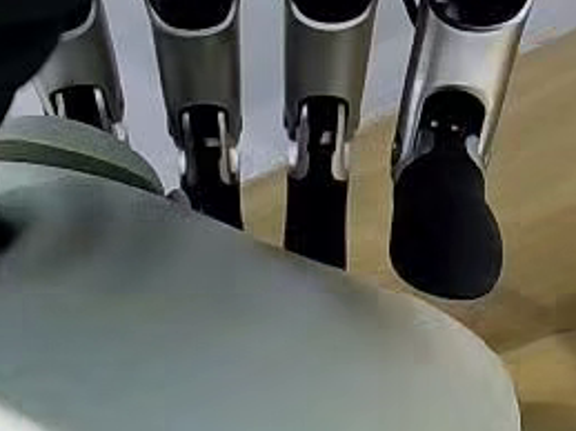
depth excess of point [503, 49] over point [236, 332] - 33 millimeters.
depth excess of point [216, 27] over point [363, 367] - 40 millimeters.
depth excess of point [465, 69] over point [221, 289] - 30 millimeters.
